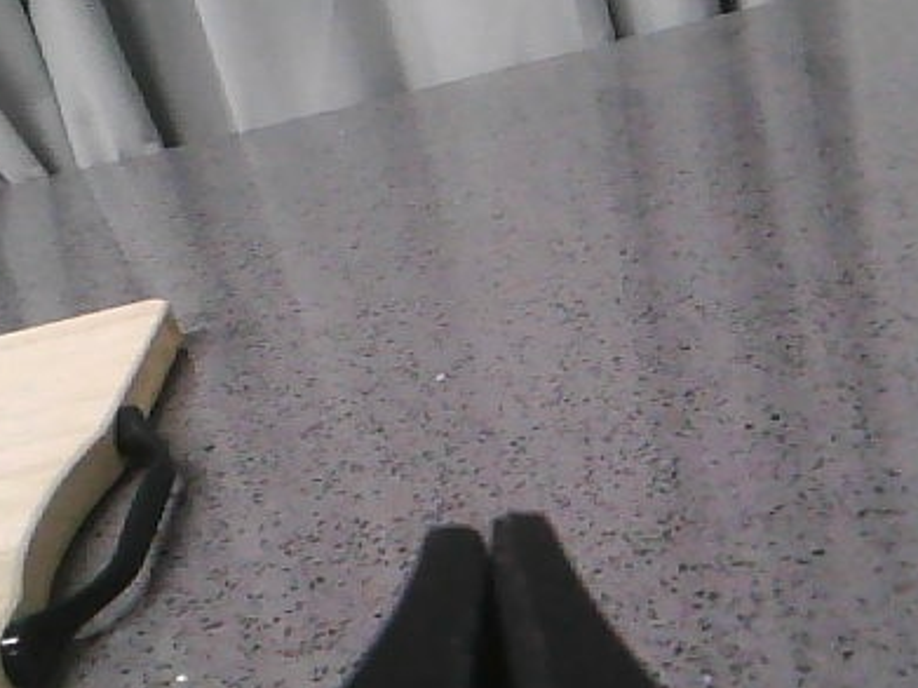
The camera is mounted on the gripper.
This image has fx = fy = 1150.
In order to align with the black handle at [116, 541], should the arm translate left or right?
left

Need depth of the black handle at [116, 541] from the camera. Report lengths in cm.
31.5

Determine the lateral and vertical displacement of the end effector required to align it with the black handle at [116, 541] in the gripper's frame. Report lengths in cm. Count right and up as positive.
-10.2, -10.3

